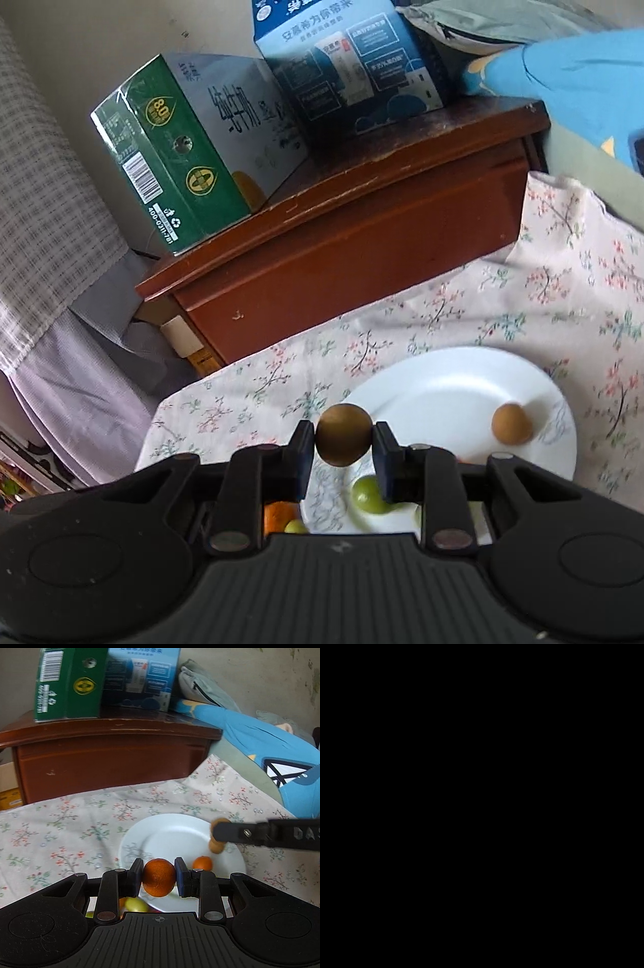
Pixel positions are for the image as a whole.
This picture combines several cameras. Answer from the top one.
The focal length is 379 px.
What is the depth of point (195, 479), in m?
0.084
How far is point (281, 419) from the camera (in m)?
0.373
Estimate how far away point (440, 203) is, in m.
0.359
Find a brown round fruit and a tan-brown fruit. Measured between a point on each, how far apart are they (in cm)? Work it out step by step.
Brown round fruit: at (344, 440), depth: about 13.4 cm
Tan-brown fruit: at (511, 423), depth: about 22.6 cm
Offset across the image: about 11.2 cm
Depth offset = 22.6 - 13.4 = 9.2 cm
Total distance = sqrt(offset across the image^2 + depth offset^2) = sqrt(11.2^2 + 9.2^2) = 14.5 cm
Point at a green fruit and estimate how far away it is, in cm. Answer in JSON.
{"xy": [369, 495], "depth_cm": 23.4}
